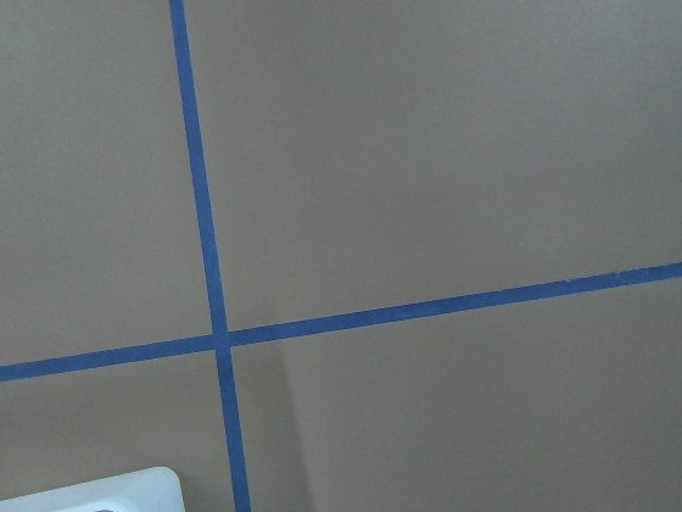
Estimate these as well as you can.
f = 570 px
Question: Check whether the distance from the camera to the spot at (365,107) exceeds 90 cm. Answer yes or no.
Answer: No.

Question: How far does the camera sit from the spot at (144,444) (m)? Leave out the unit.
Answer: 0.367

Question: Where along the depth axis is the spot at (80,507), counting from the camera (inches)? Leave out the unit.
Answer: 10.5

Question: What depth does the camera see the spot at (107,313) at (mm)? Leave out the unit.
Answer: 376

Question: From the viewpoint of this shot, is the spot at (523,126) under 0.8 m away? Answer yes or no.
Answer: Yes.

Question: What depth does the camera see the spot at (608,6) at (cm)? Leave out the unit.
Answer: 39.9

